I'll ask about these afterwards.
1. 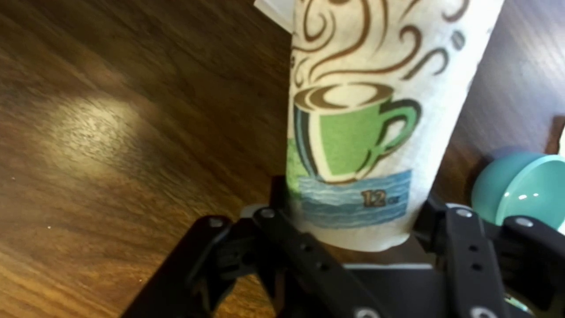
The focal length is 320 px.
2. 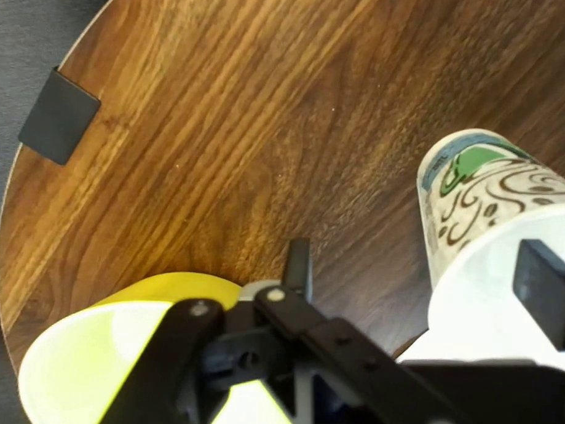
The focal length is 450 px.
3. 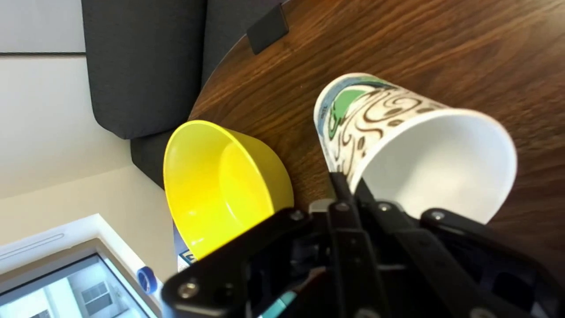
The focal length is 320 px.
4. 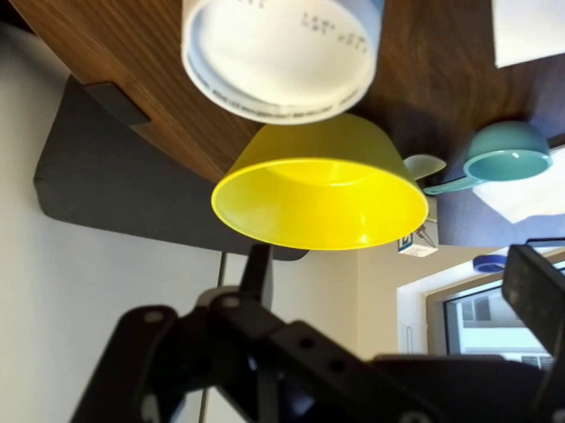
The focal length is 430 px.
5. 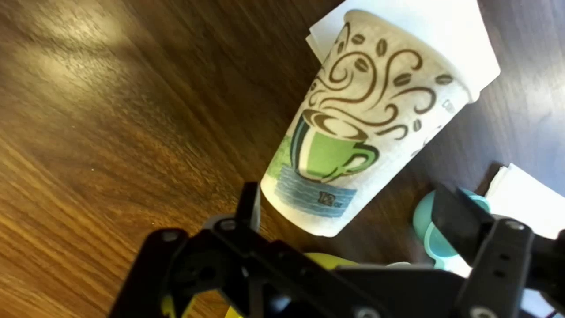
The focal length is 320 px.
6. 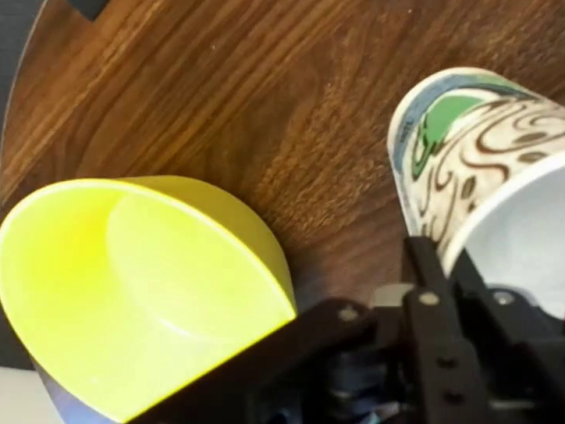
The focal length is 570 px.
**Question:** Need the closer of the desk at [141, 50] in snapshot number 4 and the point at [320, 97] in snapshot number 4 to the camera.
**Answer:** point at [320, 97] in snapshot number 4

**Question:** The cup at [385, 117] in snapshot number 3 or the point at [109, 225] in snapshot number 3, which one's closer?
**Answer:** cup at [385, 117] in snapshot number 3

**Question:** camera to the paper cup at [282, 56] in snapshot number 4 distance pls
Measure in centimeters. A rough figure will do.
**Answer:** 14

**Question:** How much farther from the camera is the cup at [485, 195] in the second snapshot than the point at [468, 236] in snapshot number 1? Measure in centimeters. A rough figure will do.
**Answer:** 6

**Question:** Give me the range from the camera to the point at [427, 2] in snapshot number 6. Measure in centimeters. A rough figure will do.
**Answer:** 24

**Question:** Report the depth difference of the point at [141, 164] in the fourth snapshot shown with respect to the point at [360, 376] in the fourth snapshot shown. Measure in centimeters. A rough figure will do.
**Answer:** 134

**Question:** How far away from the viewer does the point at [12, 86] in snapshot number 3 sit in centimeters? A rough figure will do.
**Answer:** 126

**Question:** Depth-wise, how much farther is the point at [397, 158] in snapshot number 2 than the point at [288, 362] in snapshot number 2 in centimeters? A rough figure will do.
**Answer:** 16

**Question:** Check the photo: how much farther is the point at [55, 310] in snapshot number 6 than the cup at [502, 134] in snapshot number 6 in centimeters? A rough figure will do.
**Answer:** 19

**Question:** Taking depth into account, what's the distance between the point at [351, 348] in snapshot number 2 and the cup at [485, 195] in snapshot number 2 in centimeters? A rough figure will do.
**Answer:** 10

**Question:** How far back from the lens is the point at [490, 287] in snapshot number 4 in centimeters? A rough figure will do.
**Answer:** 139

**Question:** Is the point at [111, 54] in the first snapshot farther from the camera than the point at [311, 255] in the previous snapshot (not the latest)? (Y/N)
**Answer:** N

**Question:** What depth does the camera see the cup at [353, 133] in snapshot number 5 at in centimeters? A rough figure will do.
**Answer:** 16

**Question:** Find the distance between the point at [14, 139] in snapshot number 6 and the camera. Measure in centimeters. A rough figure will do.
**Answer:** 36

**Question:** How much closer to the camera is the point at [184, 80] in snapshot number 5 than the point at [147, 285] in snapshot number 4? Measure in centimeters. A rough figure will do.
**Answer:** 142

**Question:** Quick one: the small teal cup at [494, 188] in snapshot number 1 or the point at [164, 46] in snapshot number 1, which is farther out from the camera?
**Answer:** small teal cup at [494, 188] in snapshot number 1

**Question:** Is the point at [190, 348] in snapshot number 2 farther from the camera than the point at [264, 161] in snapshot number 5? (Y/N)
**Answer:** N

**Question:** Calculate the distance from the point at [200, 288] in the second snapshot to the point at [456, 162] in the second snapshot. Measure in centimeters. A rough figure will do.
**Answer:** 16

